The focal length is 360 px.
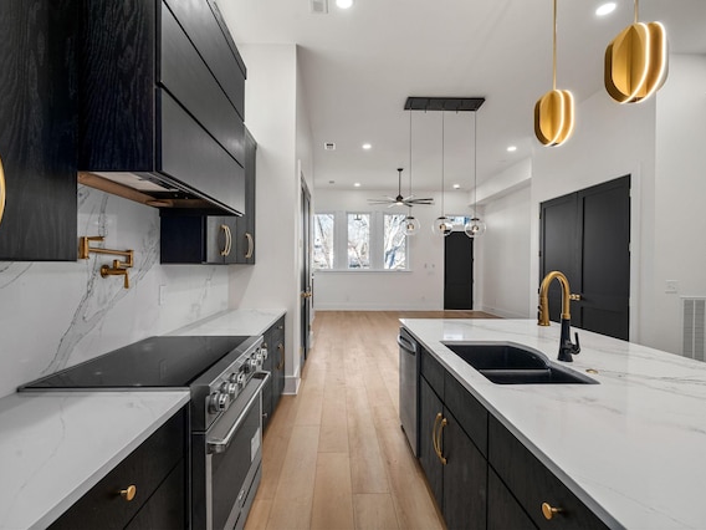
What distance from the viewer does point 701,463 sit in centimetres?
76

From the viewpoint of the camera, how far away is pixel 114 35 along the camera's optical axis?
3.53 feet

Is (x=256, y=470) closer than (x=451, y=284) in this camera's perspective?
Yes

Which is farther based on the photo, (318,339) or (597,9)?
(318,339)

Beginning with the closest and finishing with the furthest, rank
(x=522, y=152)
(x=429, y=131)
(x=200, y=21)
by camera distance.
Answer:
(x=200, y=21) → (x=429, y=131) → (x=522, y=152)

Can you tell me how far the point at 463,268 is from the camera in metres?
9.95

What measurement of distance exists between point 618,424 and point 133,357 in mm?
1823

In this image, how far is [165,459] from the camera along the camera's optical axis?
1096 millimetres

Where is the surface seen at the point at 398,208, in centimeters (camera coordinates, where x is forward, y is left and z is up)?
(960, -118, 149)

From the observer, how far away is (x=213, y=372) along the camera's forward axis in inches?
55.8

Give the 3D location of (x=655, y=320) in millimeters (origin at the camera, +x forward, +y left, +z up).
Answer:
(3606, -2943, -537)

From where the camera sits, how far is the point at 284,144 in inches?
137

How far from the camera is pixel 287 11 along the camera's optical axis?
2.98 meters

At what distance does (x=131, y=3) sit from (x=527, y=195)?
7926 mm

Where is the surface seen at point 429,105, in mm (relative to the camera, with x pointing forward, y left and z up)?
(4705, -978, 2054)

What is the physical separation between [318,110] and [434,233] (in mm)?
5575

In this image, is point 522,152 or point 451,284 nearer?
point 522,152

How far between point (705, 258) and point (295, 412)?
4.14 meters

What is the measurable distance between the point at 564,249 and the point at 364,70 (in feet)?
11.3

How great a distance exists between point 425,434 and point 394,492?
0.37 meters

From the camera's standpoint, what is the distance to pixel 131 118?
1.08 metres

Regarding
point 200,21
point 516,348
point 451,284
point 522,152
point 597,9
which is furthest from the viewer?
point 451,284

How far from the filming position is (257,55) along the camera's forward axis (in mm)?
3458
